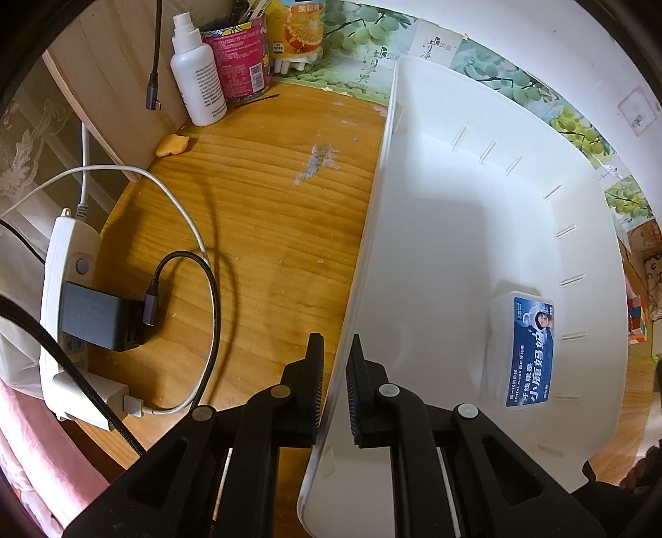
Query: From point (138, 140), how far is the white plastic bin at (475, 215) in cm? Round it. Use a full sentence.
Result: A string stretched from point (138, 140) to the white plastic bin at (475, 215) would measure 34 centimeters.
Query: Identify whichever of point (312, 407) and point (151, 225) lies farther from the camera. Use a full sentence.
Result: Between point (312, 407) and point (151, 225), the more distant from the lens is point (151, 225).
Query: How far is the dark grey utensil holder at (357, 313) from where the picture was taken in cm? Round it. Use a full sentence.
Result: I can't spot any dark grey utensil holder.
